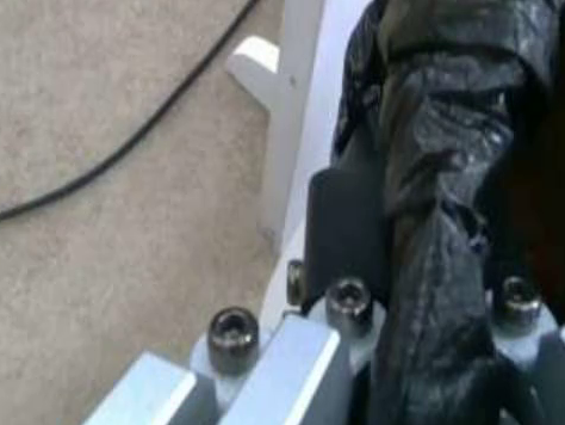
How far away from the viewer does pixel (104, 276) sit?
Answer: 54.0 centimetres
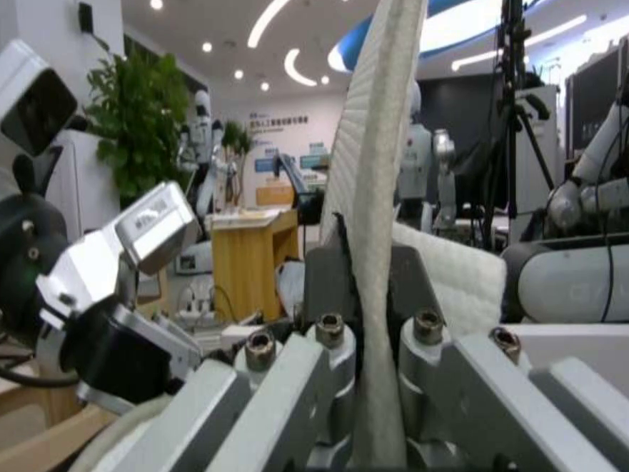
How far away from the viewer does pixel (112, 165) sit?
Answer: 276.6 centimetres
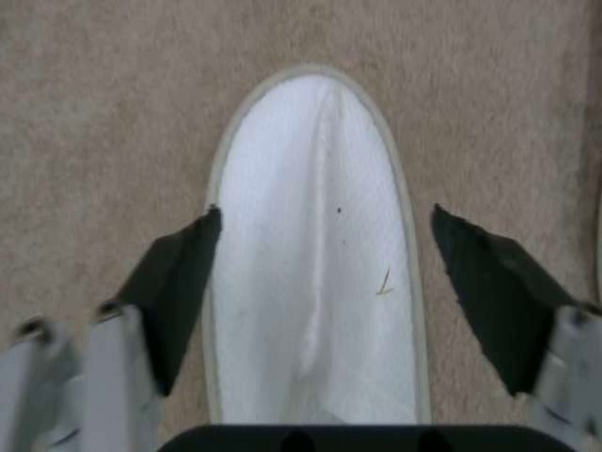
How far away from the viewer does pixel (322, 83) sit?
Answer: 17.8 centimetres
